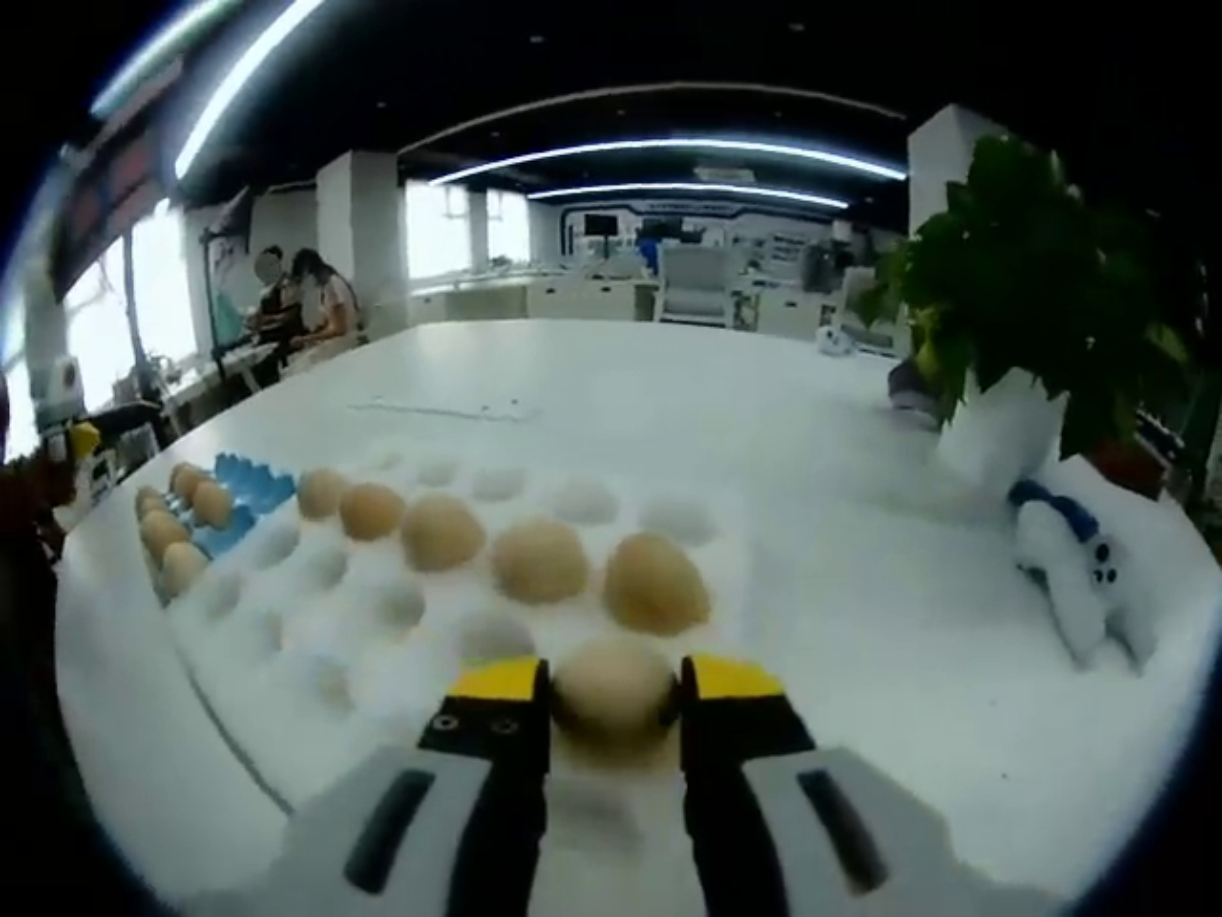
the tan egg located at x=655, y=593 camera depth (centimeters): 13.8
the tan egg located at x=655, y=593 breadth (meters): 0.035
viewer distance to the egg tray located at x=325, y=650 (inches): 4.6
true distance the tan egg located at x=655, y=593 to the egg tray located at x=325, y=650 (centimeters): 13.6
